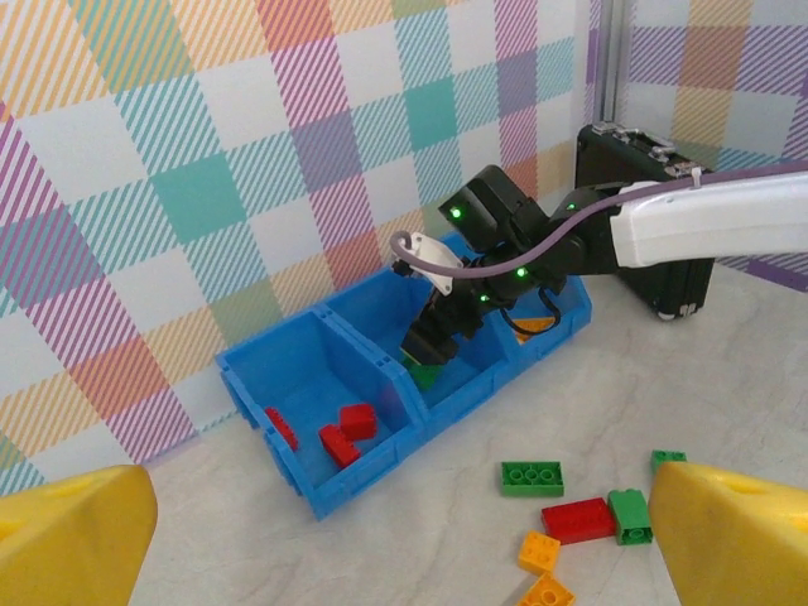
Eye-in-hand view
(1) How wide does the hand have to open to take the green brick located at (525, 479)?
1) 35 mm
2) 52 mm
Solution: 1
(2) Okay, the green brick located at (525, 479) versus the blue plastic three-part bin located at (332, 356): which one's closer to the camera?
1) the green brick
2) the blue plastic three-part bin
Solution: 1
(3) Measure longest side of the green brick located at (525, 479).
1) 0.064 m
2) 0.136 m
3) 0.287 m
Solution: 1
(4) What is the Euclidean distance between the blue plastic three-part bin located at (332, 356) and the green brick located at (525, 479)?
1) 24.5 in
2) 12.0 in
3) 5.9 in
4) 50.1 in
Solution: 2
